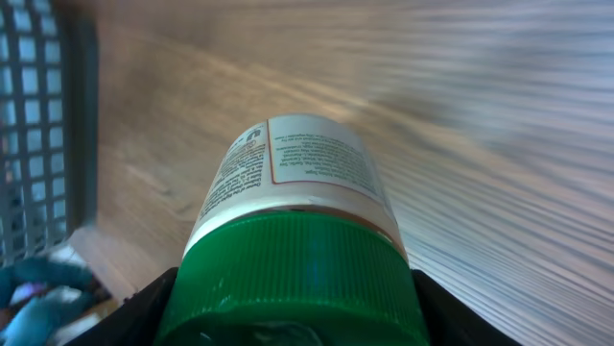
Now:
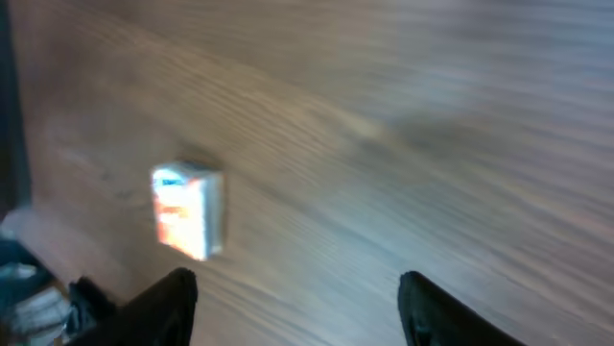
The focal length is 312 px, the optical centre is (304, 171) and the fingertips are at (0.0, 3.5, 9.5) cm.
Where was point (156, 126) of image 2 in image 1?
[223, 143]
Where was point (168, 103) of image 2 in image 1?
[235, 120]
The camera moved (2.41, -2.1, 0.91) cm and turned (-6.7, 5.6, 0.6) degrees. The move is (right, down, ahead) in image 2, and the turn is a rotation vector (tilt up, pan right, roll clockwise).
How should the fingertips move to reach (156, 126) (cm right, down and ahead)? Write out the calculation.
Match in image 1: (223, 143)
Lens distortion: small
Without the rotation = (223, 143) rotated by (6.7, -5.6, -0.6) degrees = (187, 105)
Disparity in x = 187 - 156 = 31 px
Pixels from centre = 187 - 304 = -117 px
Depth = (focal length * move right - pixels from centre * move ahead) / disparity = (312 * 2.41 - (-117) * 0.91) / 31 = (751.92 - (-106.47)) / 31 = 858.39 / 31 = 27.7 cm
Right of the camera = (x - centre x) * depth / focal length = (156 - 304) * 27.7 / 312 = -13.1 cm
Down from the camera = (y - centre y) * depth / focal length = (126 - 171) * 27.7 / 312 = -4.0 cm
Offset = (right, down, depth) - fingertips = (-13.1, -4.0, 27.7) - (0.0, 3.5, 9.5) = (-13.1, -7.5, 18.2) cm
If I closed now, would that point be between the fingertips? no
